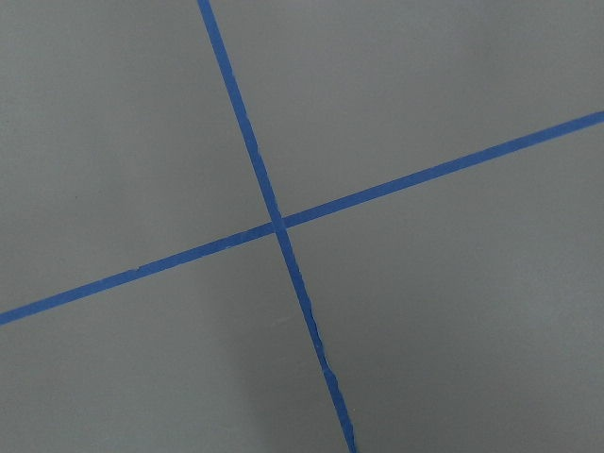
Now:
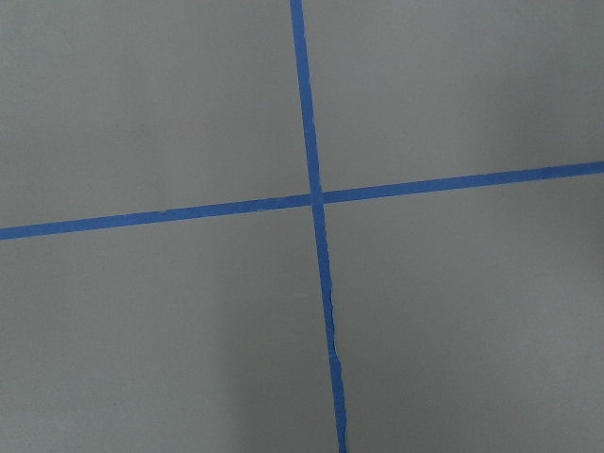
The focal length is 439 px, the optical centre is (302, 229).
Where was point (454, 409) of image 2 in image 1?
[452, 396]
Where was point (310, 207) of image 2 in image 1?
[273, 234]
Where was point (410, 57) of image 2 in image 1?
[336, 73]
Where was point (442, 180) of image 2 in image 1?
[392, 182]
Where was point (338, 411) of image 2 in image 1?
[343, 422]
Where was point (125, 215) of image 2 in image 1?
[101, 280]
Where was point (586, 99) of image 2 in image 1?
[512, 76]
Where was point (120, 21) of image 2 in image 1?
[57, 99]
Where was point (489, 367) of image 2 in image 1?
[477, 349]
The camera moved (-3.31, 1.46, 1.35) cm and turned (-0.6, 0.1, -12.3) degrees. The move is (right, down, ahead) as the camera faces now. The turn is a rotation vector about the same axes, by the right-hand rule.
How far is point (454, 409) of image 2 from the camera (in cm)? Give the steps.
Same point in image 1: (452, 396)
Lens distortion: small
Corrected for the turn = (452, 396) rotated by (0.6, -0.1, 12.3) degrees = (412, 419)
Disparity in x = 412 − 454 = -42 px
Pixels from centre = 412 − 302 = 110 px
Depth = (focal length × move right − pixels from centre × move ahead) ÷ disparity = (439 × (-3.31) − 110 × 1.35) ÷ (-42) = (-1453.09 − 148.5) ÷ (-42) = -1601.59 ÷ (-42) = 38.1 cm
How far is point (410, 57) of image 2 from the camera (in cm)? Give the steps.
Same point in image 1: (336, 73)
Lens distortion: small
Corrected for the turn = (336, 73) rotated by (0.6, -0.1, 12.3) degrees = (368, 79)
Disparity in x = 368 − 410 = -42 px
Pixels from centre = 368 − 302 = 66 px
Depth = (focal length × move right − pixels from centre × move ahead) ÷ disparity = (439 × (-3.31) − 66 × 1.35) ÷ (-42) = (-1453.09 − 89.1) ÷ (-42) = -1542.19 ÷ (-42) = 36.7 cm
